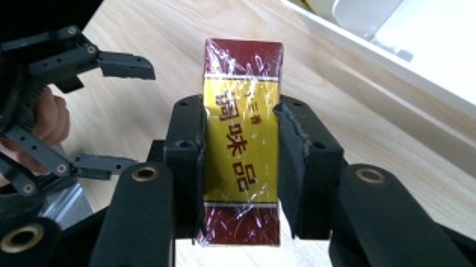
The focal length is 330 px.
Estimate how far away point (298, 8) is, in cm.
21.5
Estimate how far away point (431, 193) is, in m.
0.19
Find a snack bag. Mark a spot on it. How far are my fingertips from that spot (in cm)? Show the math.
Where the fingertips would meet: at (231, 115), depth ≈ 11.2 cm
Snack bag: at (242, 91), depth ≈ 10.3 cm
Ahead = object depth - fingertip depth = 10.3 - 11.2 = -0.9 cm
Right of the fingertips ≈ 0.3 cm
Down from the fingertips ≈ -0.8 cm
Distance = √(ahead² + right² + down²) = √((-0.9)² + 0.3² + (-0.8)²) = 1.2 cm
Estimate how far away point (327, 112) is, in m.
0.24
